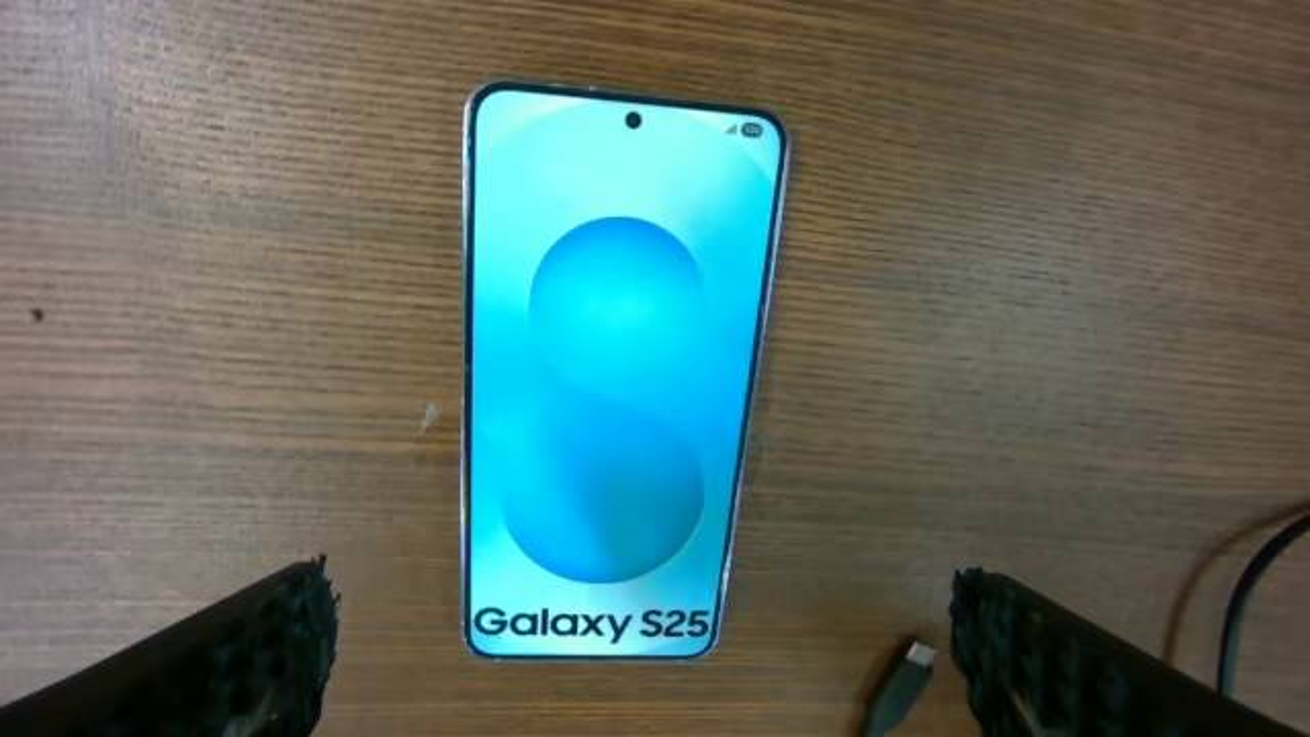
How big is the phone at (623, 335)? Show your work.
Actual size ≈ 14.4 cm
Opposite edges: (620, 655), (626, 94)
Apparent size = sqrt((626 - 620)^2 + (655 - 94)^2) = 561 px
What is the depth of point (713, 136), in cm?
14.5
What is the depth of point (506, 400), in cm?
15.8
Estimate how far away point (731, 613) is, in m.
0.196
